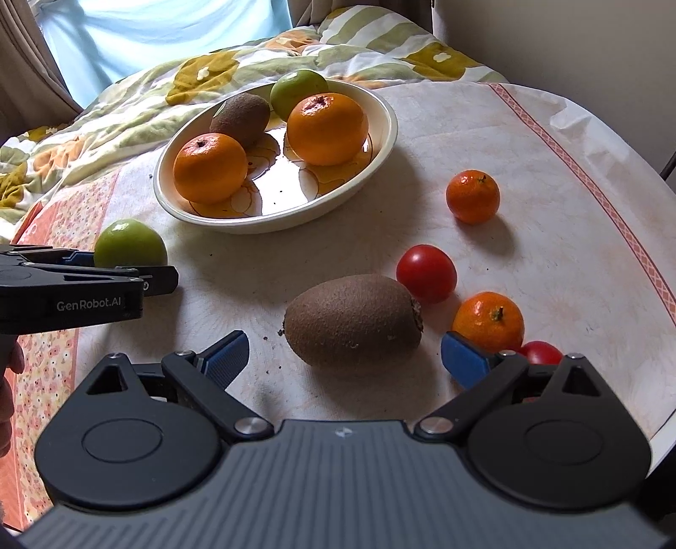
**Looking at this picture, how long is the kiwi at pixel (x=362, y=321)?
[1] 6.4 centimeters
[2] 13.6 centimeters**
[1] 6.4 centimeters

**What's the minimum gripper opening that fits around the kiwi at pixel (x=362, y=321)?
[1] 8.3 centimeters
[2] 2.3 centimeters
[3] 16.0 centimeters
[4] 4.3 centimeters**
[4] 4.3 centimeters

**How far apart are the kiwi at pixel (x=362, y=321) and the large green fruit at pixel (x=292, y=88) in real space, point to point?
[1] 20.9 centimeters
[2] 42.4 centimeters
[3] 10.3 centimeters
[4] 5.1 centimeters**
[1] 20.9 centimeters

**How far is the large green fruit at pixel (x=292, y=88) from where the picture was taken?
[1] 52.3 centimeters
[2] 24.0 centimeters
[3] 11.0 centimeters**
[2] 24.0 centimeters

